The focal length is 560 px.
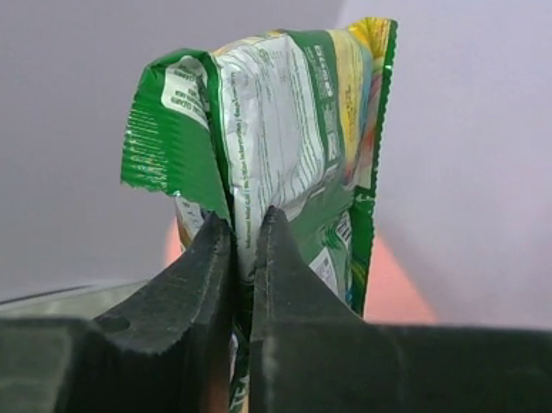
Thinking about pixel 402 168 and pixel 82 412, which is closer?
pixel 82 412

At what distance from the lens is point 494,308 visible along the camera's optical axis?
1.584ft

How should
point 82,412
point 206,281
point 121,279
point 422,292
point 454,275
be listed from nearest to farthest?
point 82,412 → point 206,281 → point 454,275 → point 422,292 → point 121,279

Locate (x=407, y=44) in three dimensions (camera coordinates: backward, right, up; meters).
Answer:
(-0.511, 0.122, 0.150)

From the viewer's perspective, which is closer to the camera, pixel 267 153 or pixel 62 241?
pixel 267 153

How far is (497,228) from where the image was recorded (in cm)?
46.6

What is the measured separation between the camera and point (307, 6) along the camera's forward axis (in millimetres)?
577

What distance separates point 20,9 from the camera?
45.4 centimetres

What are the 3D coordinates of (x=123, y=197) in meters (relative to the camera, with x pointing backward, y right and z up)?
(-0.684, -0.186, 0.012)

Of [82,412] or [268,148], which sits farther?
[268,148]

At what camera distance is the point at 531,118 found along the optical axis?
419 mm

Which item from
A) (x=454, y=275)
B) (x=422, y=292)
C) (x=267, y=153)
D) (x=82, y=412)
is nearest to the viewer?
(x=82, y=412)

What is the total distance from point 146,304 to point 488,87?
423 millimetres

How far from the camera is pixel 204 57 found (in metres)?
0.128

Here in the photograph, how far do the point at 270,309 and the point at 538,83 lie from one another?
15.55 inches

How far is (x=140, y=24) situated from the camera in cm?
51.3

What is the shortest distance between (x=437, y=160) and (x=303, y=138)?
37.8 centimetres

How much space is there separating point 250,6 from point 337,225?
417 millimetres

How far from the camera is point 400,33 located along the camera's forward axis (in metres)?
0.516

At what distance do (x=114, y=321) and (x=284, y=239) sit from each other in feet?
0.160

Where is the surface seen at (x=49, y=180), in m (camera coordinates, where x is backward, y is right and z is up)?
(-0.613, -0.250, 0.029)

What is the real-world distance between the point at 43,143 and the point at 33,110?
0.046 metres

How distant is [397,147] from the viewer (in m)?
0.547
